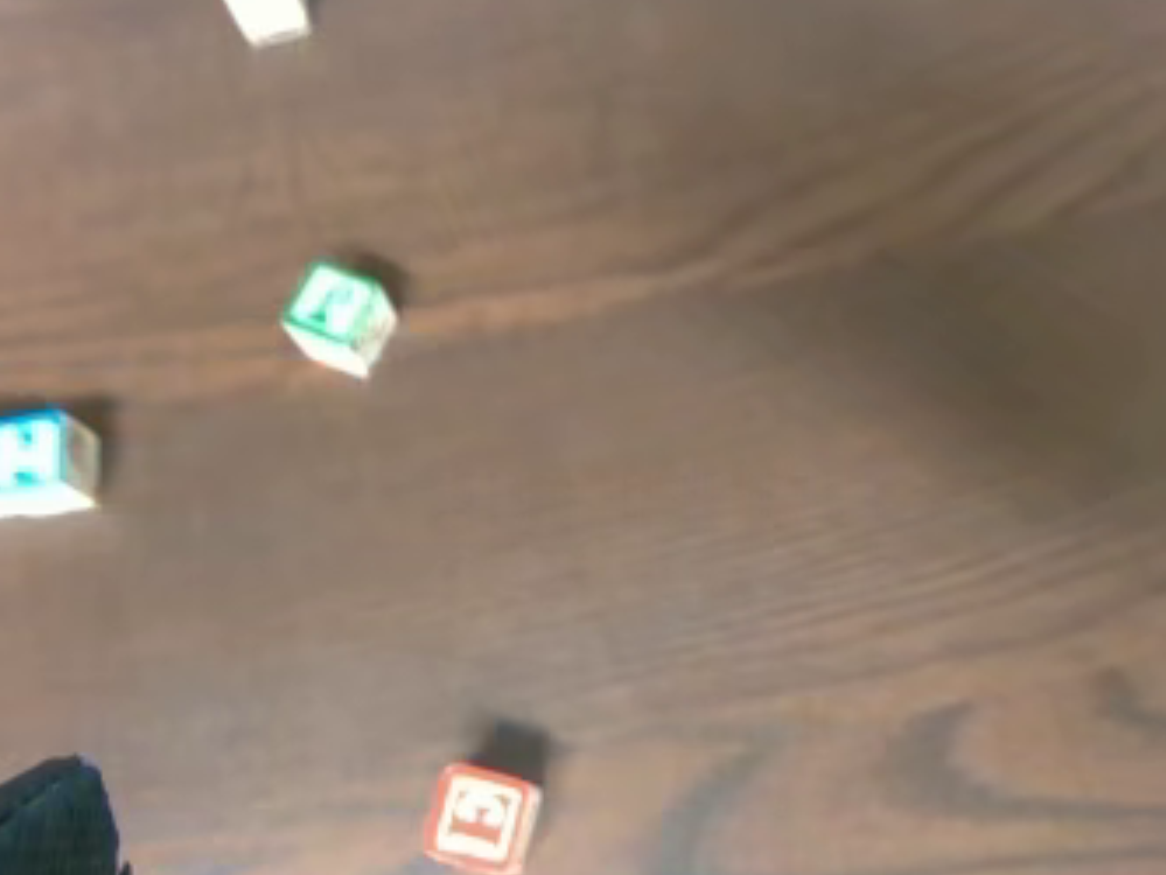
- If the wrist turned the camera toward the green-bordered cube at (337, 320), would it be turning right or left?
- Left
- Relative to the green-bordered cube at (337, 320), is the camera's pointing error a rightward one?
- Yes
